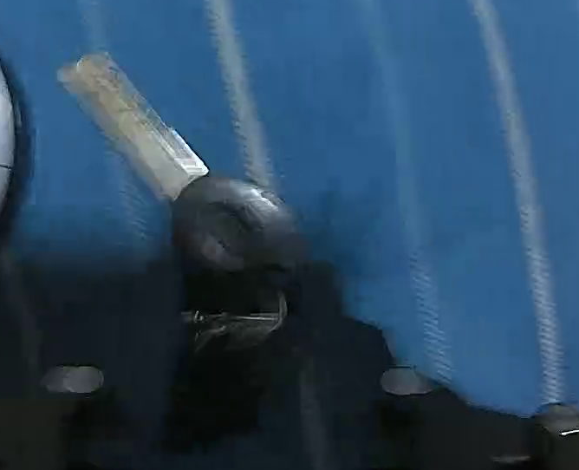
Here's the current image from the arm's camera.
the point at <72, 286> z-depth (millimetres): 121
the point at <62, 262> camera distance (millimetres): 121
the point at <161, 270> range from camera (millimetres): 123
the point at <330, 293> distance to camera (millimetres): 128
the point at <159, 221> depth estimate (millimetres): 122
